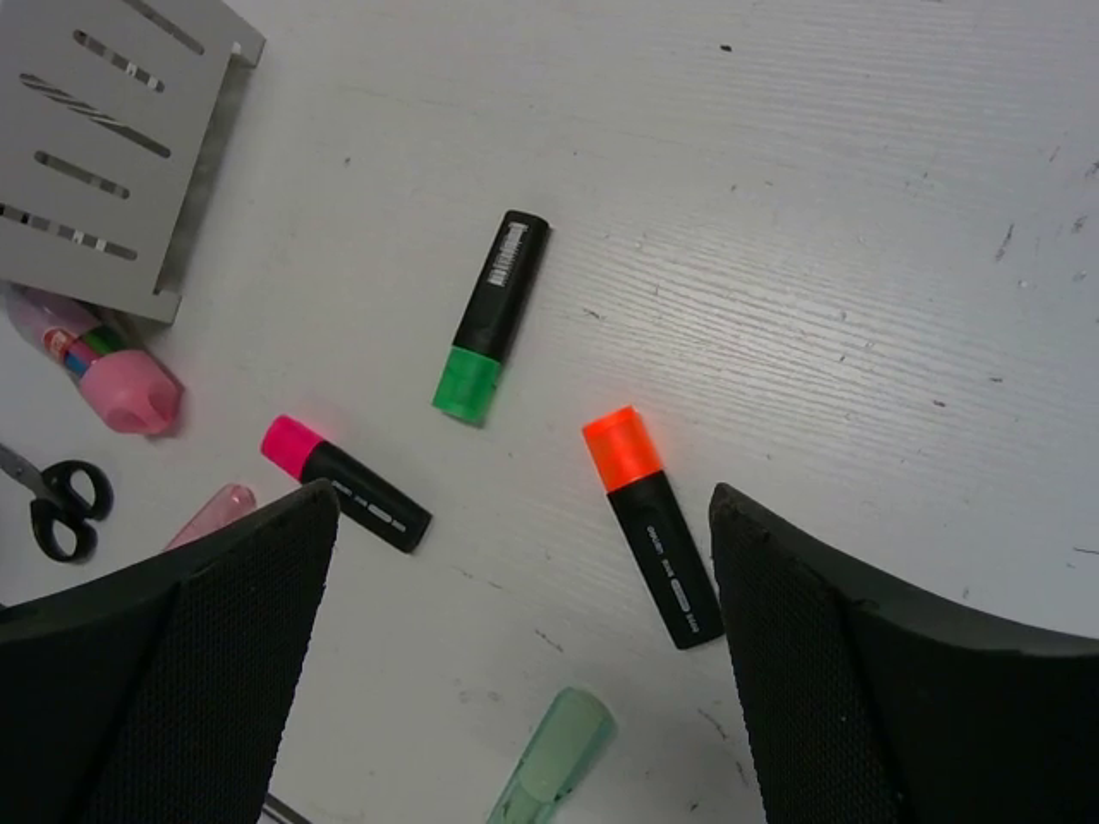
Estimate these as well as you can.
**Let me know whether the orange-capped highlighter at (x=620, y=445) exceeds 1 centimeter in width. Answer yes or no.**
yes

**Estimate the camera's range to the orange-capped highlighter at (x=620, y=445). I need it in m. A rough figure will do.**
0.29

